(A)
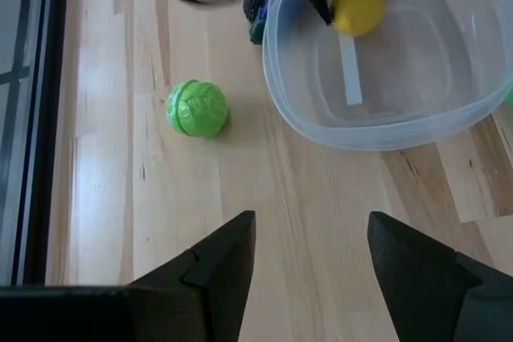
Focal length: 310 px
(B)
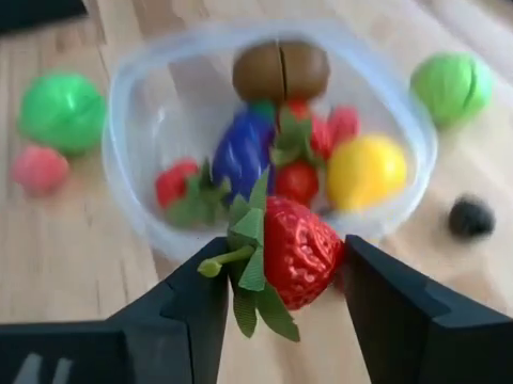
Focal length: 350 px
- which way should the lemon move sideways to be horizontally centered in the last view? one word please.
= left
